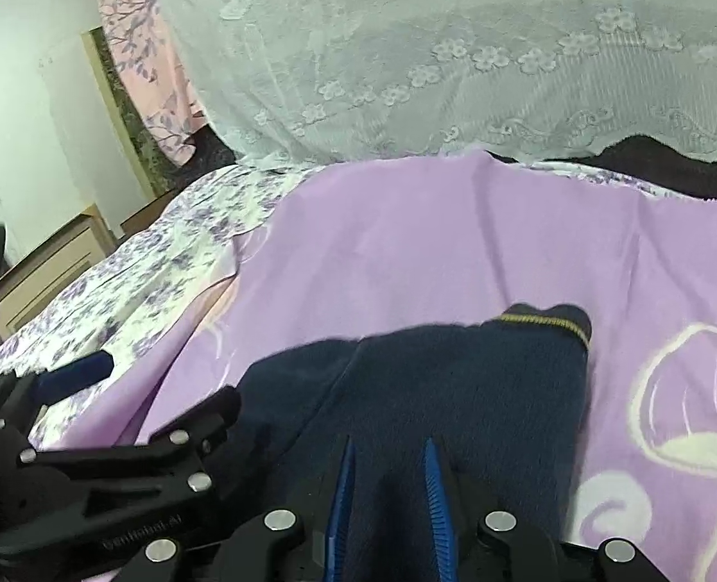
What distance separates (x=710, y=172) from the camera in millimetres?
330

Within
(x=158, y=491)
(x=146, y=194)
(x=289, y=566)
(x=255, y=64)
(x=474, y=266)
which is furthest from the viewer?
(x=146, y=194)

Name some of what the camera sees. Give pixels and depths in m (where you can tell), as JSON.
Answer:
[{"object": "blanket", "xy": [517, 244], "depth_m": 0.304}, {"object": "white lace cover", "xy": [517, 39]}, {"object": "navy garment", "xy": [453, 398], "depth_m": 0.161}]

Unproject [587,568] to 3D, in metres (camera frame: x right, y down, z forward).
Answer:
(0.044, 0.053, 0.053)

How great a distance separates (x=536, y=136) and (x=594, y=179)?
0.440ft

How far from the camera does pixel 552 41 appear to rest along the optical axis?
38.2 cm

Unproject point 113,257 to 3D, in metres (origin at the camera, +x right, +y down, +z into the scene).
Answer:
(-0.529, -0.090, 0.735)

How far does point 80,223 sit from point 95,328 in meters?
1.026

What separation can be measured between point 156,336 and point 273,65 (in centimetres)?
52.4

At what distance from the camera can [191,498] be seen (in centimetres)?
9.3

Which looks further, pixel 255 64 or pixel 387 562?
pixel 255 64

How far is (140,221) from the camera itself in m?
1.373

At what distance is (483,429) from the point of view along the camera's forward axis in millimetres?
144

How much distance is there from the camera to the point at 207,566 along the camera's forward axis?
6.0 centimetres

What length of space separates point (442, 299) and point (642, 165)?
35.9 centimetres

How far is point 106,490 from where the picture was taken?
0.089 metres

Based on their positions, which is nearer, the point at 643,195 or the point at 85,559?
the point at 85,559

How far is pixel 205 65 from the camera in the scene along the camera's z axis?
0.723 metres
